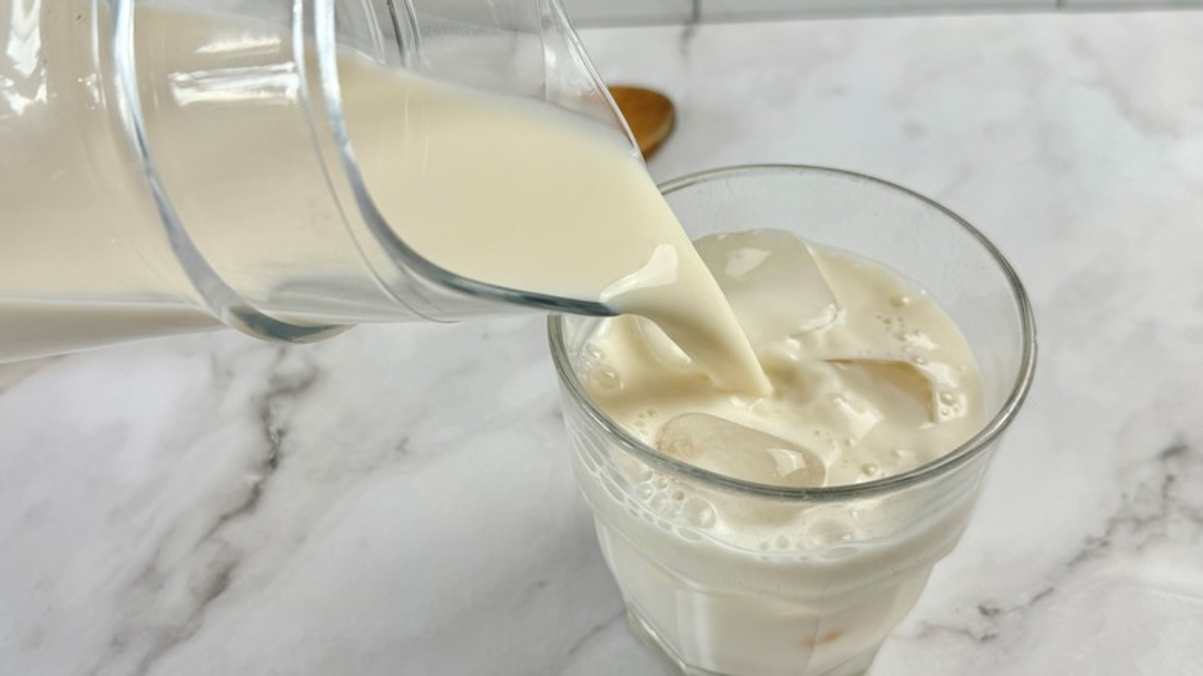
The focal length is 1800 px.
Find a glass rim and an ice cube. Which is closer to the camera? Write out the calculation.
Glass rim: pixel (849, 488), depth ≈ 31.5 cm
Ice cube: pixel (739, 451), depth ≈ 35.1 cm
Comparison: 31.5 < 35.1
Closer: glass rim
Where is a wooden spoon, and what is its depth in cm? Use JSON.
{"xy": [645, 116], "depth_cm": 53.3}
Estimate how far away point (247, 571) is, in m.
0.415
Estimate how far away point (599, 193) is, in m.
0.343
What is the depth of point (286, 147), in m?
0.299
